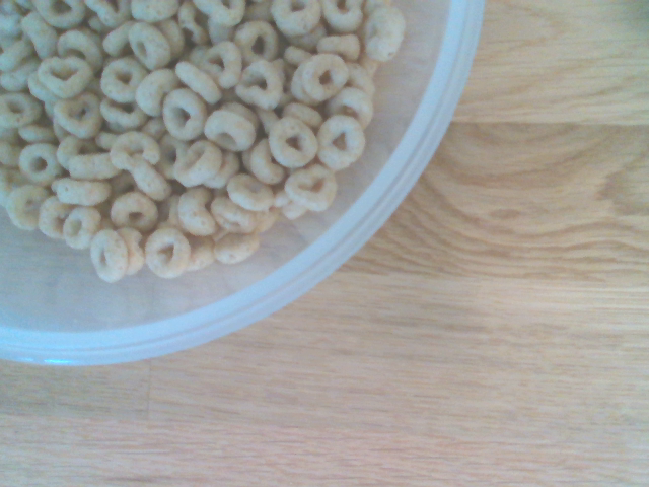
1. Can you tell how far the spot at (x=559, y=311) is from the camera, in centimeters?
Roughly 19.1 cm
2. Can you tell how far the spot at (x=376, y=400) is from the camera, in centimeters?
Roughly 19.4 cm
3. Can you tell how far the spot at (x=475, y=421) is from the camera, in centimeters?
Roughly 19.1 cm
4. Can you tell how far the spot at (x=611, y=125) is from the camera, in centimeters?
Roughly 19.3 cm
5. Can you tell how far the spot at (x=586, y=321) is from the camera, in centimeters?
Roughly 19.3 cm
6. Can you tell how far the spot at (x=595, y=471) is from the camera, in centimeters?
Roughly 19.3 cm
